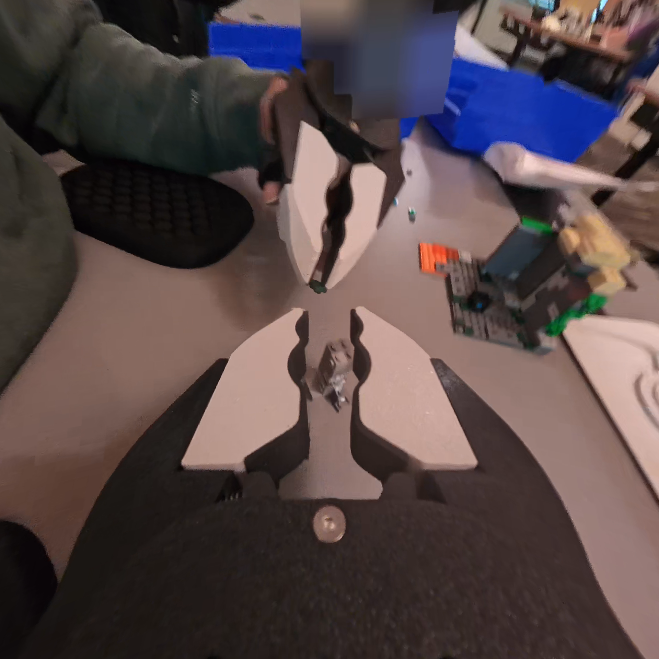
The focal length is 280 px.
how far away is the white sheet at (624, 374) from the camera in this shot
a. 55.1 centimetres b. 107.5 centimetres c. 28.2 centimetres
c.
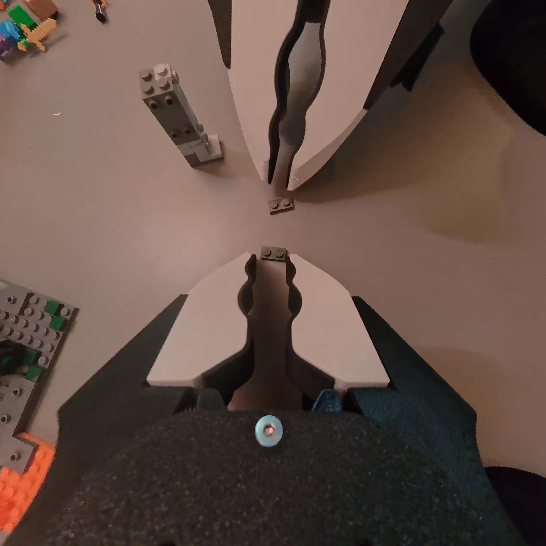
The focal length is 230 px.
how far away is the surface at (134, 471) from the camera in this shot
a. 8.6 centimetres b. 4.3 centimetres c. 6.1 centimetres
b.
